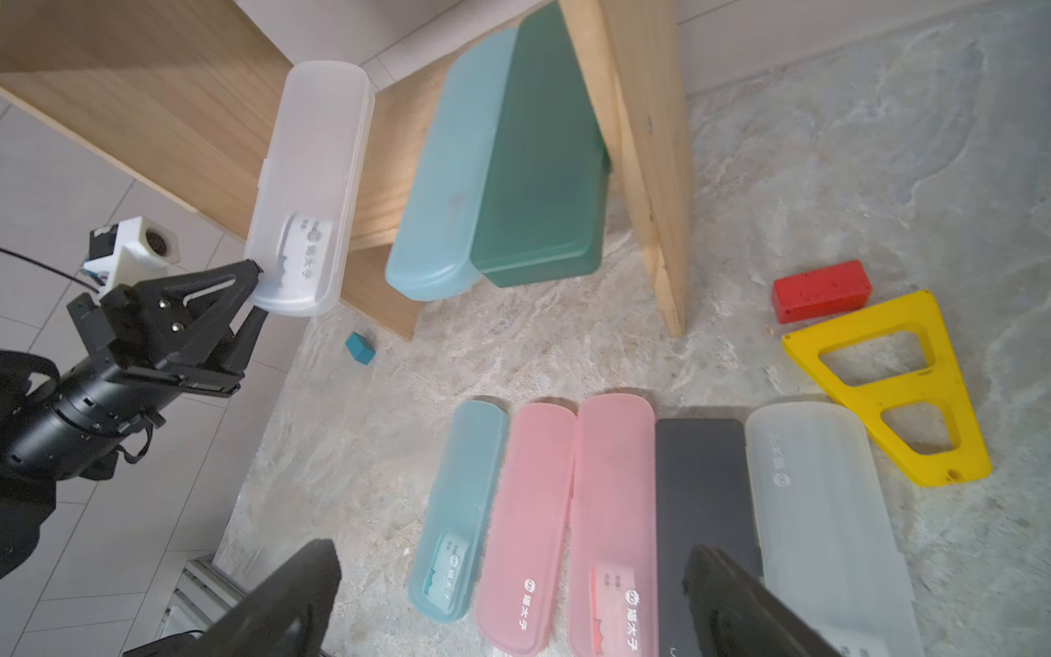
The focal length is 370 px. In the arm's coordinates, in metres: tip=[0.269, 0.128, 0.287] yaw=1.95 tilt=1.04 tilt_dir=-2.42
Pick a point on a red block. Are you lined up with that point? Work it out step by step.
Red block: pixel (819, 293)
Spot straight below the gripper: (670, 557)
Gap right in the picture ≈ 0.150 m
Gap up in the picture ≈ 0.181 m
Picture right, in the arm's axes = (cos(yaw), sin(yaw)) = (cos(1.95), sin(1.95)) = (-0.370, 0.929)
Picture up, in the arm's axes = (-sin(yaw), cos(yaw)) = (-0.929, -0.370)
Move = gap right * picture right + gap up * picture up = 0.150 * (-0.370, 0.929) + 0.181 * (-0.929, -0.370) = (-0.224, 0.072) m
New position = tip + move = (0.269, 0.128) + (-0.224, 0.072) = (0.045, 0.200) m
Length of the move = sqrt((-0.224)^2 + 0.072^2) = 0.235 m
Lined up (within 0.02 m)? 0.235 >= 0.02, so no
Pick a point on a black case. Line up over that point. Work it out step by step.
Black case: pixel (706, 514)
Spot straight below the gripper: (670, 557)
Gap right in the picture ≈ 0.031 m
Gap up in the picture ≈ 0.030 m
Picture right, in the arm's axes = (cos(yaw), sin(yaw)) = (cos(1.95), sin(1.95)) = (-0.370, 0.929)
Picture up, in the arm's axes = (-sin(yaw), cos(yaw)) = (-0.929, -0.370)
Move = gap right * picture right + gap up * picture up = 0.031 * (-0.370, 0.929) + 0.030 * (-0.929, -0.370) = (-0.039, 0.018) m
New position = tip + move = (0.269, 0.128) + (-0.039, 0.018) = (0.230, 0.146) m
Length of the move = sqrt((-0.039)^2 + 0.018^2) = 0.043 m
Lined up before the move (within 0.02 m)? 0.043 >= 0.02, so no
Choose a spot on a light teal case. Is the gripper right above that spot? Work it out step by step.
Light teal case: pixel (443, 576)
Spot straight below the gripper: (670, 557)
Gap right in the picture ≈ -0.236 m
Gap up in the picture ≈ -0.019 m
Picture right, in the arm's axes = (cos(yaw), sin(yaw)) = (cos(1.95), sin(1.95)) = (-0.370, 0.929)
Picture up, in the arm's axes = (-sin(yaw), cos(yaw)) = (-0.929, -0.370)
Move = gap right * picture right + gap up * picture up = -0.236 * (-0.370, 0.929) + (-0.019) * (-0.929, -0.370) = (0.105, -0.212) m
New position = tip + move = (0.269, 0.128) + (0.105, -0.212) = (0.374, -0.084) m
Length of the move = sqrt(0.105^2 + (-0.212)^2) = 0.237 m
Lined up (within 0.02 m)? 0.237 >= 0.02, so no
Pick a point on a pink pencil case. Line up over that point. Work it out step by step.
Pink pencil case: pixel (523, 548)
Spot straight below the gripper: (670, 557)
Gap right in the picture ≈ -0.141 m
Gap up in the picture ≈ 0.006 m
Picture right, in the arm's axes = (cos(yaw), sin(yaw)) = (cos(1.95), sin(1.95)) = (-0.370, 0.929)
Picture up, in the arm's axes = (-sin(yaw), cos(yaw)) = (-0.929, -0.370)
Move = gap right * picture right + gap up * picture up = -0.141 * (-0.370, 0.929) + 0.006 * (-0.929, -0.370) = (0.047, -0.133) m
New position = tip + move = (0.269, 0.128) + (0.047, -0.133) = (0.316, -0.005) m
Length of the move = sqrt(0.047^2 + (-0.133)^2) = 0.141 m
Lined up before the move (within 0.02 m)? 0.141 >= 0.02, so no
